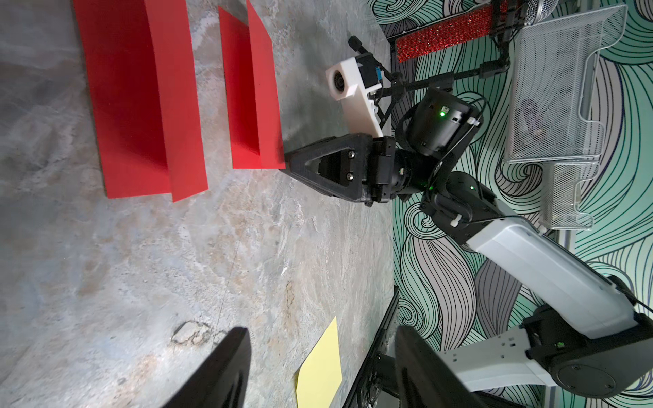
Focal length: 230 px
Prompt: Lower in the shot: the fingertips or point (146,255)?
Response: the fingertips

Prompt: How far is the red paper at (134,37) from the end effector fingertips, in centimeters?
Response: 18.7 centimeters

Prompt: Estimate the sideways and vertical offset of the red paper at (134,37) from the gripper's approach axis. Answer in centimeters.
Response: left: 11.1 centimeters, then up: 11.1 centimeters

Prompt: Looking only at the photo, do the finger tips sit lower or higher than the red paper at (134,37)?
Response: lower

